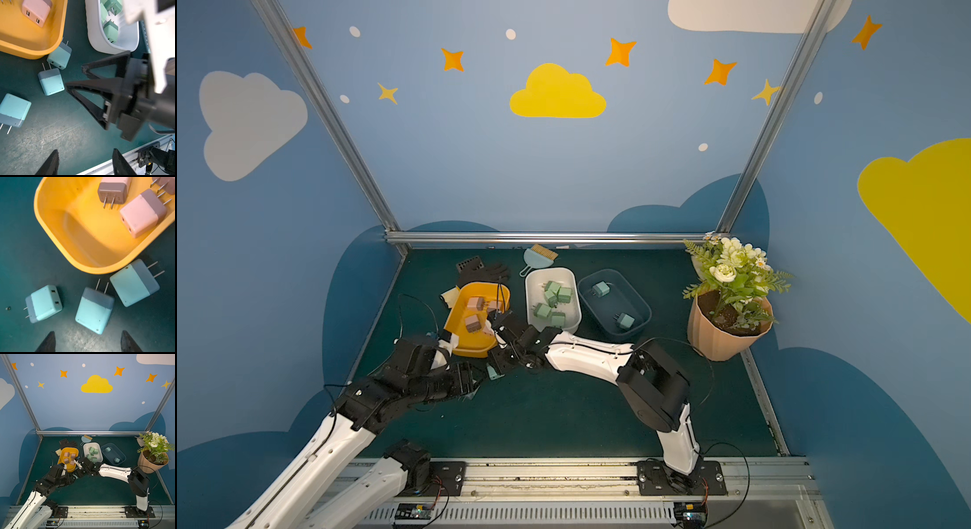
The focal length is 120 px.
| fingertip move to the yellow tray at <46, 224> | Left by 5.5 cm / up by 6.8 cm / forward by 10.6 cm |
